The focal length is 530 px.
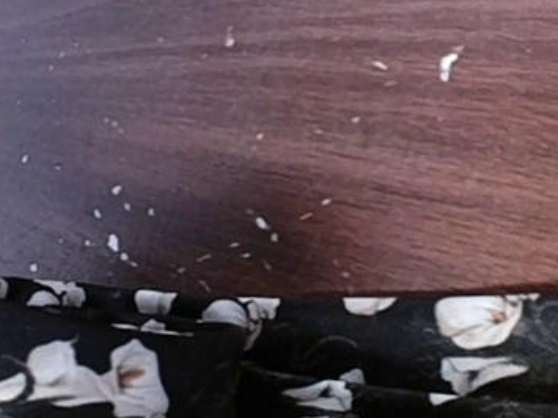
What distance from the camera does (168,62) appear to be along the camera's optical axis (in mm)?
151

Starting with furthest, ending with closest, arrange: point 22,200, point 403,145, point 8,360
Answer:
point 22,200 > point 403,145 > point 8,360

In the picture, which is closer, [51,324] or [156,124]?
[51,324]

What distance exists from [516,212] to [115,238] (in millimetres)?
107

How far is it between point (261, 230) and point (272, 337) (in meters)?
0.026

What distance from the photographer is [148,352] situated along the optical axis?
0.245 feet

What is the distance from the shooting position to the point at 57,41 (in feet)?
0.605

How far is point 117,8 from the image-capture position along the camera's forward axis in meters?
0.169

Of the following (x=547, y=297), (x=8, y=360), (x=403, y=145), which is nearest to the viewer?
(x=8, y=360)

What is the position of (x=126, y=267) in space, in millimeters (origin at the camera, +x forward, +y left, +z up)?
(145, 42, -17)

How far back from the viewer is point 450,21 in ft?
0.361

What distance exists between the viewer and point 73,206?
161mm

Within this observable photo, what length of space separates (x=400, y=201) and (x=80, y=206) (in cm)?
9.9

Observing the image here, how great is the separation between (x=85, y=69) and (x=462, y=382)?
151 mm

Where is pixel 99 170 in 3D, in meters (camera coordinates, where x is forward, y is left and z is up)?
(0.157, 0.055, 0.011)

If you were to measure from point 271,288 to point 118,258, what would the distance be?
51 millimetres

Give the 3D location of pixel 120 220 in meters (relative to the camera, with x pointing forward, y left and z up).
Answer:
(0.149, 0.046, -0.004)

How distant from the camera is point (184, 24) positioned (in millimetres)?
151

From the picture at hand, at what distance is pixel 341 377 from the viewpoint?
4.11 inches

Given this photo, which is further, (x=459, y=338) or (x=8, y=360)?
(x=459, y=338)

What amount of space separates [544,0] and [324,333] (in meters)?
0.085

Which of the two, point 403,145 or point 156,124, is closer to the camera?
point 403,145

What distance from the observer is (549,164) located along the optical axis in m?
0.095
